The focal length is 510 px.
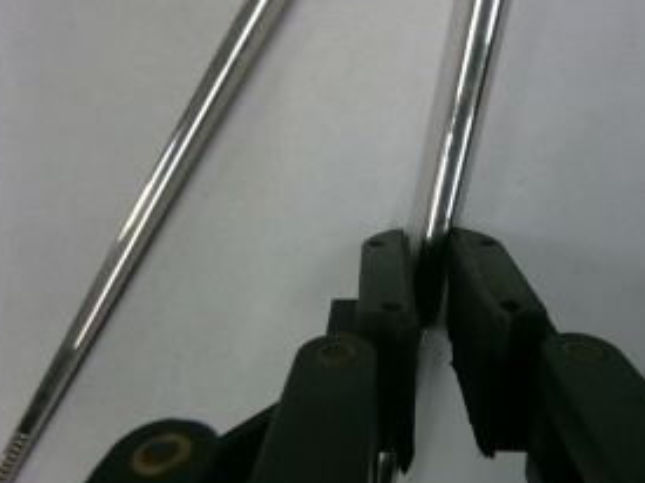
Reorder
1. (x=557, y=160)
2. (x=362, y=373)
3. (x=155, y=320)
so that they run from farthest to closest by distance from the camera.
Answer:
(x=155, y=320) > (x=557, y=160) > (x=362, y=373)

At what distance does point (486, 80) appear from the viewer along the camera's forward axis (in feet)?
0.314

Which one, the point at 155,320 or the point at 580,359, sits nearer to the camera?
the point at 580,359

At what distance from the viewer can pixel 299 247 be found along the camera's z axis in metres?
0.108

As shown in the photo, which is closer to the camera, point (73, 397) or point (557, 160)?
point (557, 160)

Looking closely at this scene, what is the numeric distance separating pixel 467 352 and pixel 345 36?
6.4 centimetres

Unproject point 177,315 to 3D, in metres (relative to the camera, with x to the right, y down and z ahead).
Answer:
(-0.031, 0.016, 0.115)

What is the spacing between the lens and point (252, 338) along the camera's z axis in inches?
4.45

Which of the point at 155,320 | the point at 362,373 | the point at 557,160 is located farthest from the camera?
the point at 155,320

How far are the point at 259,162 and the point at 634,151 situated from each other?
0.075 meters

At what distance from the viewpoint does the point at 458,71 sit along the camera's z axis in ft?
0.316

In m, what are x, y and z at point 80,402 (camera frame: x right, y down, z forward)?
(-0.054, 0.037, 0.123)

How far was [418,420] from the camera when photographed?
4.31 inches

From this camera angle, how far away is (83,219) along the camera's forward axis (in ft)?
0.379

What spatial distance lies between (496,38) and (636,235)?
4.8 cm

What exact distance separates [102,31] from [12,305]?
6.4cm

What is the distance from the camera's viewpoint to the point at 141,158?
111 mm

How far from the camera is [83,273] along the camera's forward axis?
11.8 cm

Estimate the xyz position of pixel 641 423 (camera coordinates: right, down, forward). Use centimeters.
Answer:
(3.3, 1.9, 4.9)

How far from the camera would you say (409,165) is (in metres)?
0.101

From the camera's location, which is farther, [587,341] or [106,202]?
[106,202]

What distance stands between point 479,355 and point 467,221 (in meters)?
0.034

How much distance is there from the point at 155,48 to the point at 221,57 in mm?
14
